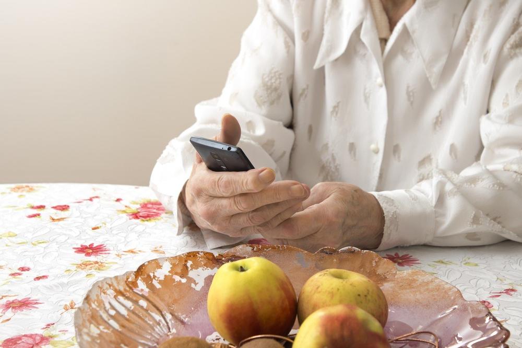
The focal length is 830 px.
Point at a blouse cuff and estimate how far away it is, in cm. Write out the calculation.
Position in the image: (405, 218)
Endpoints: (394, 189), (415, 244)
Span in pixels = sqrt((415 - 394)^2 + (244 - 189)^2) = 59 px
True span ≈ 6.8 cm
Depth = focal length * true span / span in pixels = 830 * 6.8 / 59 = 95.7 cm
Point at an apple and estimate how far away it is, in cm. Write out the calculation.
Position in the image: (341, 329)
Endpoints: (299, 329), (383, 330)
Span in pixels = sqrt((383 - 299)^2 + (330 - 329)^2) = 84 px
True span ≈ 6.2 cm
Depth = focal length * true span / span in pixels = 830 * 6.2 / 84 = 61.3 cm
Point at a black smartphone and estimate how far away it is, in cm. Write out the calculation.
Position in the image: (221, 155)
Endpoints: (190, 142), (253, 168)
Span in pixels = sqrt((253 - 190)^2 + (168 - 142)^2) = 68 px
True span ≈ 6.9 cm
Depth = focal length * true span / span in pixels = 830 * 6.9 / 68 = 84.2 cm
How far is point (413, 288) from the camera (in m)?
0.729
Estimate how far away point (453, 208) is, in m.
0.992
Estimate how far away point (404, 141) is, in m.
1.173
